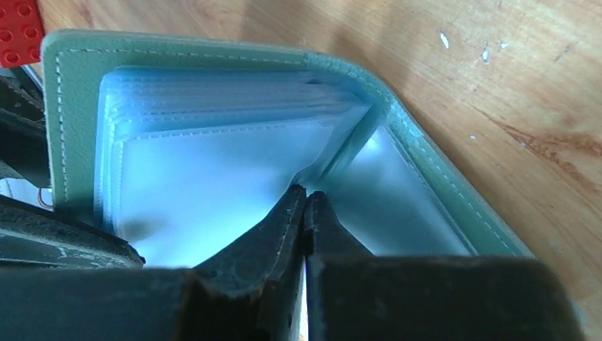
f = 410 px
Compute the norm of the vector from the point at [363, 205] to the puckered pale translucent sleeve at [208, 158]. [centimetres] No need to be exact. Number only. 5
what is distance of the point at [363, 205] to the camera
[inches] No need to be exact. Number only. 5
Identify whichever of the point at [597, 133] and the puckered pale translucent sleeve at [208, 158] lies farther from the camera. puckered pale translucent sleeve at [208, 158]
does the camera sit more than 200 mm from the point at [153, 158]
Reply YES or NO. NO.
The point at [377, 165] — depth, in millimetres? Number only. 122
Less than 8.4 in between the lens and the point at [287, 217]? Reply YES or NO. YES.
